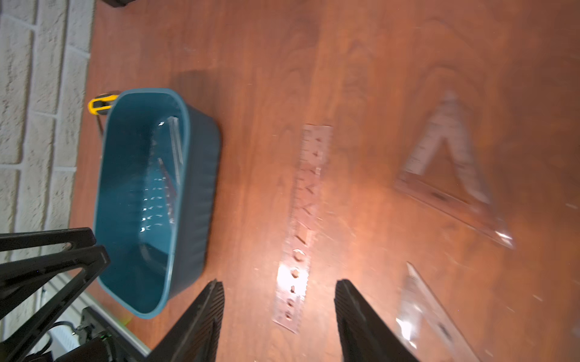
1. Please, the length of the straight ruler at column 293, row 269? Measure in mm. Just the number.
206
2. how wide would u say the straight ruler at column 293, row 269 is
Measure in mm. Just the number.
31
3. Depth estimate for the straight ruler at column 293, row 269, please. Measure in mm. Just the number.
221
